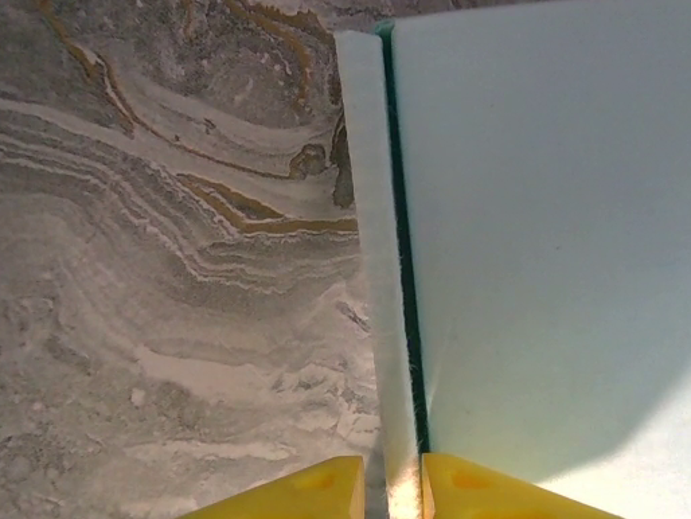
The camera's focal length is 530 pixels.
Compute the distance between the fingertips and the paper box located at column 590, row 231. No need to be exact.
57mm.
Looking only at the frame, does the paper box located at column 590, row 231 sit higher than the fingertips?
Yes.
